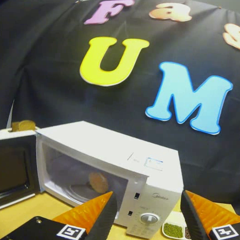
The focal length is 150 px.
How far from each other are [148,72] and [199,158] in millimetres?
492

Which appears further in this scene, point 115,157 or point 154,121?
point 154,121

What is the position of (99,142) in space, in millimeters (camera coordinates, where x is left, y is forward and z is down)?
(63, 426, 73)

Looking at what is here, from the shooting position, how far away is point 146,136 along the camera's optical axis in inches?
24.52

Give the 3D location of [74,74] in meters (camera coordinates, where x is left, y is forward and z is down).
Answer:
(0.238, 0.677, -0.258)

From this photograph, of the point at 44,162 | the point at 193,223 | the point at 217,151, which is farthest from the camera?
the point at 217,151

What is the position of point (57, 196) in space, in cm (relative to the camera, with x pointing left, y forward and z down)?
(22.9, 39.9, 27.7)

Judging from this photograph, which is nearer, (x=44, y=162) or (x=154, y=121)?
(x=44, y=162)

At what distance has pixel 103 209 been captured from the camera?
107mm

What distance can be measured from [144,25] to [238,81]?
0.561 m

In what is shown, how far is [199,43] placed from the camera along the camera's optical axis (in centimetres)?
54.8

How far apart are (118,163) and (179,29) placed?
0.747 m

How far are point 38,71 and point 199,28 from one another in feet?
3.000

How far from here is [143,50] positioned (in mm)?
608

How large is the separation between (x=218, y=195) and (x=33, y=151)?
0.813 meters

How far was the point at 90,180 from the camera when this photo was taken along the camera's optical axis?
48.5 cm

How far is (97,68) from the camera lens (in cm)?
64.0

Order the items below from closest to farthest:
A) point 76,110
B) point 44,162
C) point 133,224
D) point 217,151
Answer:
1. point 133,224
2. point 44,162
3. point 217,151
4. point 76,110

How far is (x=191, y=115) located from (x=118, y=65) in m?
0.411

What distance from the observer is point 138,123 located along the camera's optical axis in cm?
62.9

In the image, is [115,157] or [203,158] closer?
[115,157]

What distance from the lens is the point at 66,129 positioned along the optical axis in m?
0.460

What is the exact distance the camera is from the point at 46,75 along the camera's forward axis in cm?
70.8
